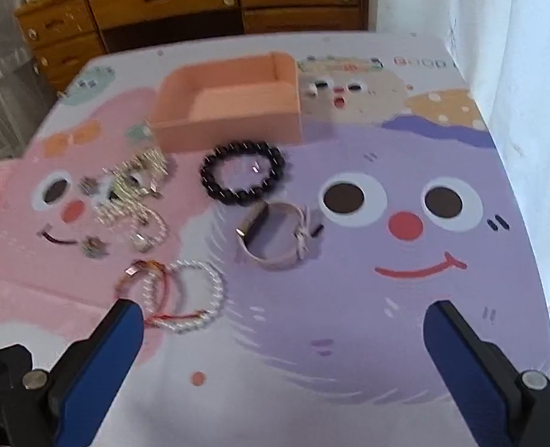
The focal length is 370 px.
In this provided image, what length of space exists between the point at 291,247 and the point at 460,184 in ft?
0.611

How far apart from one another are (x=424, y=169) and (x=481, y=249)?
10.6 centimetres

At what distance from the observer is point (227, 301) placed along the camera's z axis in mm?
301

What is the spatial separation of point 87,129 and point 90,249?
220 mm

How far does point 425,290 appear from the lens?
0.925 feet

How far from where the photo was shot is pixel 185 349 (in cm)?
28.0

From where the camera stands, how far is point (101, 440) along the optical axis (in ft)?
0.778

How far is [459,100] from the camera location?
16.24 inches

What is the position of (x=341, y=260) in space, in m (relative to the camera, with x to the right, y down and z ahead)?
(0.057, 0.032, 0.309)

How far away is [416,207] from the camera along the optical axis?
1.083ft

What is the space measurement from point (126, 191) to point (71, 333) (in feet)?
0.549

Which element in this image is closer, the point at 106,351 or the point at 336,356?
the point at 106,351

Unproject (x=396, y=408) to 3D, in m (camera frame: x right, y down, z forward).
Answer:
(0.088, 0.138, 0.233)

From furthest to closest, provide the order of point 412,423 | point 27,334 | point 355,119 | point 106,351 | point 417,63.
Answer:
1. point 417,63
2. point 355,119
3. point 27,334
4. point 412,423
5. point 106,351

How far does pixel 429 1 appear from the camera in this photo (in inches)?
19.63

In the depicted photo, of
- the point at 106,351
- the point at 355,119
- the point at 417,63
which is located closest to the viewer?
the point at 106,351

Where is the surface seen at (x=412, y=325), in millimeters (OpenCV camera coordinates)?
(109, 82, 267)

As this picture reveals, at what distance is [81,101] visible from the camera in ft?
1.716

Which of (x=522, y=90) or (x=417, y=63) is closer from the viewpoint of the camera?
(x=522, y=90)

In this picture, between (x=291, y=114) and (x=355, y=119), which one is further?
(x=355, y=119)

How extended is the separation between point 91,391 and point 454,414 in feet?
0.824

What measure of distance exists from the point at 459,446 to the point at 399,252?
6.87 inches

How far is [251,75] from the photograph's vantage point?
458mm
